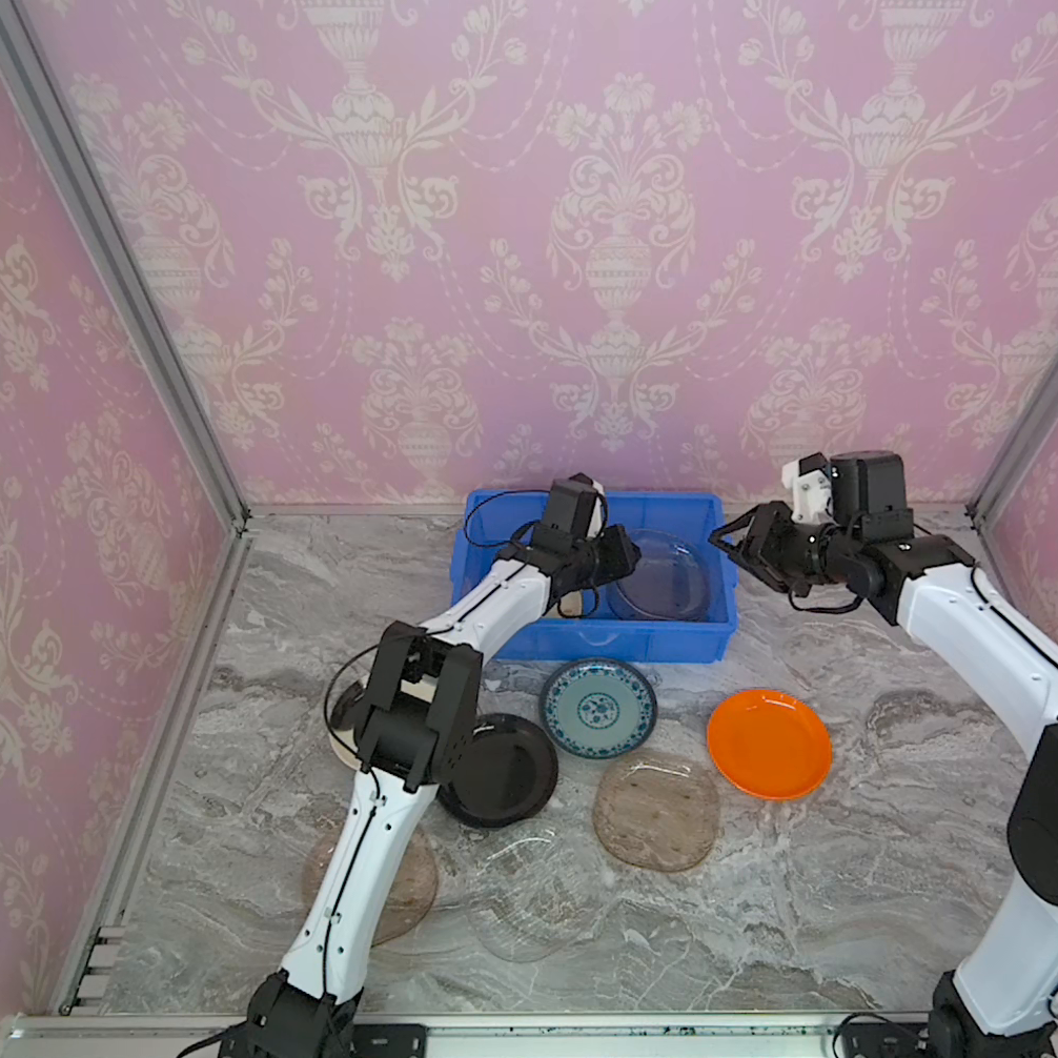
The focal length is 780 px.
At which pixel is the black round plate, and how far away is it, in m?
(486, 769), 0.937 m
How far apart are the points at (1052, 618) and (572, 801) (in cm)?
73.8
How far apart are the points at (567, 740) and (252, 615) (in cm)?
49.3
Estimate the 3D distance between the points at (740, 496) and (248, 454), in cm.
77.4
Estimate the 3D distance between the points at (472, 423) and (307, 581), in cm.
33.8
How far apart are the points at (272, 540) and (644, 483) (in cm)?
58.5
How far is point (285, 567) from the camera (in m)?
1.171
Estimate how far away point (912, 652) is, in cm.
107.0
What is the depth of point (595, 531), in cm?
95.1
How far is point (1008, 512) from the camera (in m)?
1.225
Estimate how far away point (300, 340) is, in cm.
104.2
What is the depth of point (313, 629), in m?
1.100
